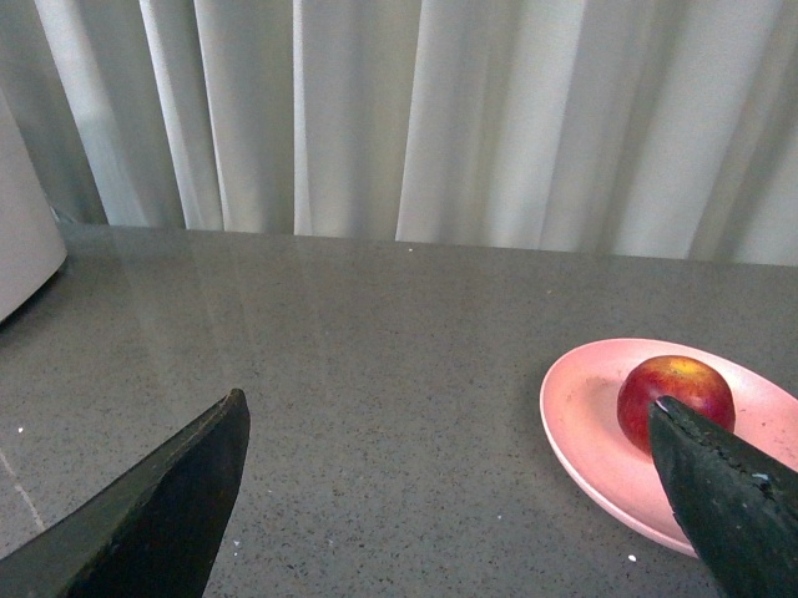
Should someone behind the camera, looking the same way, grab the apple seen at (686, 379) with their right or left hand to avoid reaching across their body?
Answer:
Right
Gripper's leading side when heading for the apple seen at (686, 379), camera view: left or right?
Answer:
Right
